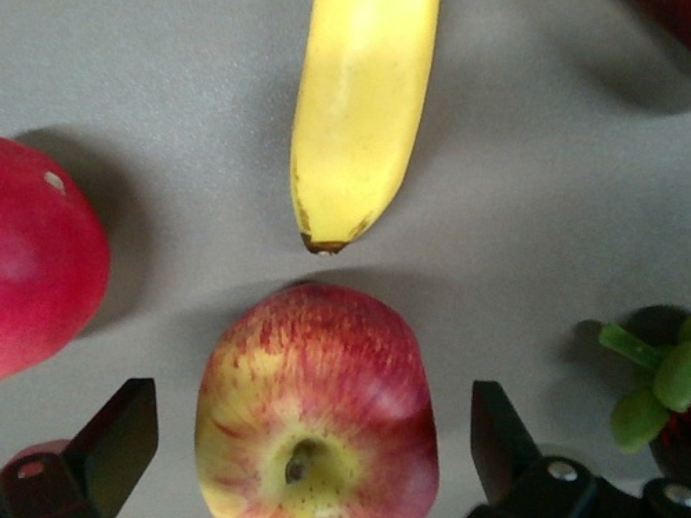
If this shot were printed on clear film and looked at from the back, would the apple at pixel [315, 417] appear on the right or left of the green stem at pixel [686, 376]? Answer: right
To slide the green stem at pixel [686, 376] toward the centre of the photo, which side of it should I push, left or right? Answer: right
